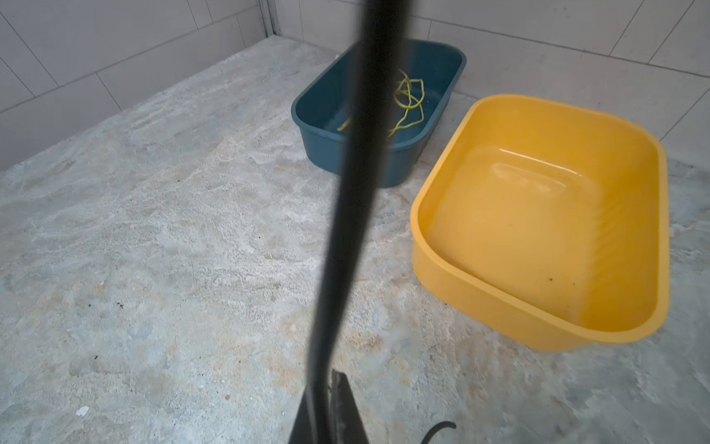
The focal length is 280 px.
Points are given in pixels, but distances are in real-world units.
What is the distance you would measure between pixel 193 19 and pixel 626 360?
794 millimetres

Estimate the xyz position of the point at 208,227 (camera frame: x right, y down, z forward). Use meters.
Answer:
(-0.172, 0.006, 0.306)

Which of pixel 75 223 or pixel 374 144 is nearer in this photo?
pixel 374 144

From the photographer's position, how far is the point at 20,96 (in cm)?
39.9

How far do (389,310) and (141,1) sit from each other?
64.9cm

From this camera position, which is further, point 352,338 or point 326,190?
point 326,190

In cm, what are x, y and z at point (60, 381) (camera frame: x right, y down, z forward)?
(-25.2, 12.7, 20.7)

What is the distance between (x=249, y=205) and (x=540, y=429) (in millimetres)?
326

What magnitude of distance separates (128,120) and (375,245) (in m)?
0.471

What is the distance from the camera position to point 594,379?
222 millimetres

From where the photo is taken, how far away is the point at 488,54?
0.450m

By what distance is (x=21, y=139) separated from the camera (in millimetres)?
416

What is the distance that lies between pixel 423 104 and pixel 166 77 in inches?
20.60

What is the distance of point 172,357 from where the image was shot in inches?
8.72

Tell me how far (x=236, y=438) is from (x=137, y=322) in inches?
5.56

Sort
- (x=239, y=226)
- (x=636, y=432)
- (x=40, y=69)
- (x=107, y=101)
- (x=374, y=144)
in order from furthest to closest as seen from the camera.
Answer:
(x=107, y=101) > (x=40, y=69) > (x=239, y=226) > (x=636, y=432) > (x=374, y=144)

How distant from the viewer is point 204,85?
0.507m

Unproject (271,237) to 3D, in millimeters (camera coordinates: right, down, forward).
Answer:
(-93, 17, 297)

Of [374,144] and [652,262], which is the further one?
[652,262]

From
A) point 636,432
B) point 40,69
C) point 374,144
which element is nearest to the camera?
point 374,144

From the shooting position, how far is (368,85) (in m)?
0.057

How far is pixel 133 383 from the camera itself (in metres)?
0.209

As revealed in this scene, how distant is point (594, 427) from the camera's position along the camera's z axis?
20.4 centimetres
